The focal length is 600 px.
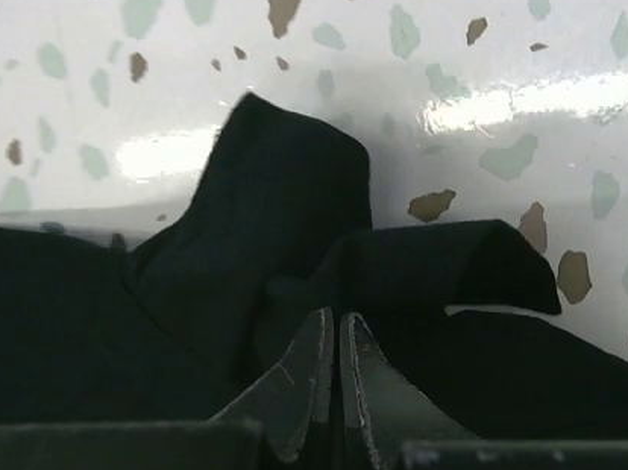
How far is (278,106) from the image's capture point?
0.25 meters

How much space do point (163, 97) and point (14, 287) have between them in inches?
4.77

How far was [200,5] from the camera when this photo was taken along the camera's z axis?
0.26 metres

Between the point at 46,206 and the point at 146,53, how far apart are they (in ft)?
0.30

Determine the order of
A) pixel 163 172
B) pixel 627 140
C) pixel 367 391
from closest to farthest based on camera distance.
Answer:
1. pixel 367 391
2. pixel 627 140
3. pixel 163 172

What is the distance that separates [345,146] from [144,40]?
0.353ft

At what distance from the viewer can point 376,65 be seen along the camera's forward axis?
23.4cm

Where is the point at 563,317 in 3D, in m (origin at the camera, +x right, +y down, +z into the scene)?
(0.096, 0.032, 0.224)

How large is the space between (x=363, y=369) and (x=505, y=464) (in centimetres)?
7.0

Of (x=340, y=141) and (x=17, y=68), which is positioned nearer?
(x=340, y=141)

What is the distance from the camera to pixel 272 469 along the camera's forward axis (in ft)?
0.13

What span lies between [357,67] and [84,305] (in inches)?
6.53

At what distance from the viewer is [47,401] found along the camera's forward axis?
0.29 metres

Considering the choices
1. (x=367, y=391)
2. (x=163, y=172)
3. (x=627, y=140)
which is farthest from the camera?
(x=163, y=172)

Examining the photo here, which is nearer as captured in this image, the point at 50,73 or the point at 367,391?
the point at 367,391

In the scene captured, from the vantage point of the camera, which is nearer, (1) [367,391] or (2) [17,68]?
(1) [367,391]

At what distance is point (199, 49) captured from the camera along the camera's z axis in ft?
0.85

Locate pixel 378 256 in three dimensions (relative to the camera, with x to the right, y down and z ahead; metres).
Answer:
(0.020, 0.007, 0.184)

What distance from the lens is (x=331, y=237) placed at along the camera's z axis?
22.5cm

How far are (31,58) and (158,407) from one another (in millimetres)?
173

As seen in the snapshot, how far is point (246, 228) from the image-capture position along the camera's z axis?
0.739 feet

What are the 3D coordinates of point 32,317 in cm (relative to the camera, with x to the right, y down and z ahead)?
(-13.6, 4.0, 29.3)

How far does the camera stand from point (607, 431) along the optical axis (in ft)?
0.67
